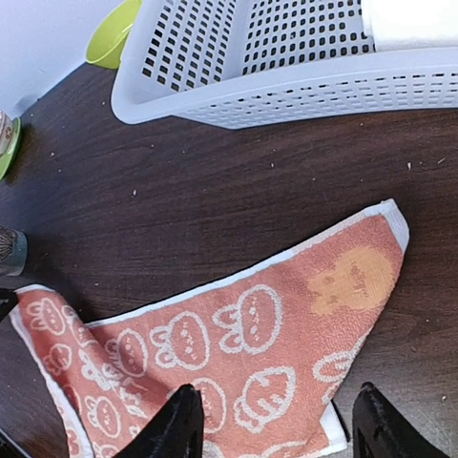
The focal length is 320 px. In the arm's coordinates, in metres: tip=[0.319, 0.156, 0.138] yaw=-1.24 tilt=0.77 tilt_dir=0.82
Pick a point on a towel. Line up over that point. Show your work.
Towel: pixel (267, 339)
Where the gripper would land: (347, 353)
Error right in the image ≈ -0.057 m
Error up in the image ≈ 0.008 m
Image right, in the arm's axes = (cos(yaw), sin(yaw)) = (cos(-1.24), sin(-1.24)) = (0.325, -0.946)
Image up, in the arm's axes = (-sin(yaw), cos(yaw)) = (0.946, 0.325)
Move = error right × image right + error up × image up = -0.057 × (0.325, -0.946) + 0.008 × (0.946, 0.325) = (-0.011, 0.057) m
Goal = tip + move = (0.319, 0.156) + (-0.011, 0.057) = (0.308, 0.213) m
Length of the move = √((-0.011)² + 0.057²) = 0.058 m
Lined up already (within 0.02 m)? 0.058 ≥ 0.02, so no
